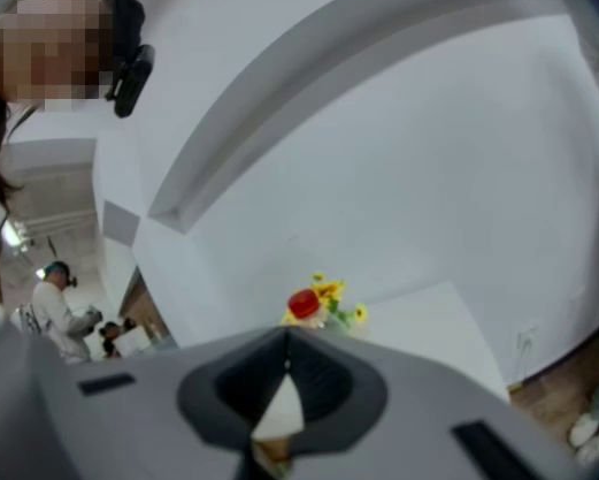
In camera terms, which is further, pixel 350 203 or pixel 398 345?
pixel 350 203

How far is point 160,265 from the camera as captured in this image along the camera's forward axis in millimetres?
650

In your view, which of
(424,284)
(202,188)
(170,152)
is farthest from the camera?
(202,188)

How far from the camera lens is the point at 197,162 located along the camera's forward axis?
578 mm

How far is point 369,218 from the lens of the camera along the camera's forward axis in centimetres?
45.2

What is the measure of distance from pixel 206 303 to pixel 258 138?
769mm

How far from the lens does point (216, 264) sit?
747 mm

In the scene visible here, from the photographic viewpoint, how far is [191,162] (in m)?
0.557

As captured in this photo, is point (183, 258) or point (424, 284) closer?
point (424, 284)

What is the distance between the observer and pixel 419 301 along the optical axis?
379mm

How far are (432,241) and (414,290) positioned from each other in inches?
5.69

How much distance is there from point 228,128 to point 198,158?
16.4 cm

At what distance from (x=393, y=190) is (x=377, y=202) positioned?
0.166 ft

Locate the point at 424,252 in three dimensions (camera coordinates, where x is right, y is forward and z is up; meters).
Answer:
(0.331, 0.410, -0.032)

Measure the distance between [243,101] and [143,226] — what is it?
71.5 cm

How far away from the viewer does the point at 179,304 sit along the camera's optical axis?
656 millimetres

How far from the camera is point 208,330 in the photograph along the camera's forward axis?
70.7 centimetres

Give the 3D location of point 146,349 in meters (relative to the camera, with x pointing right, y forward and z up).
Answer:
(-1.384, 1.083, -1.009)

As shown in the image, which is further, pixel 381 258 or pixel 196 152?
pixel 196 152

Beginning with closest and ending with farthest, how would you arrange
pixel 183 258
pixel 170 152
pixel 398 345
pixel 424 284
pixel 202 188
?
1. pixel 398 345
2. pixel 424 284
3. pixel 170 152
4. pixel 202 188
5. pixel 183 258

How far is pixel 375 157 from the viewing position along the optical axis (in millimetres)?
411

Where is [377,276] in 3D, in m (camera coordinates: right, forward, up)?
(0.224, 0.473, -0.104)

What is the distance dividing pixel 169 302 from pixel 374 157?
1.016 metres
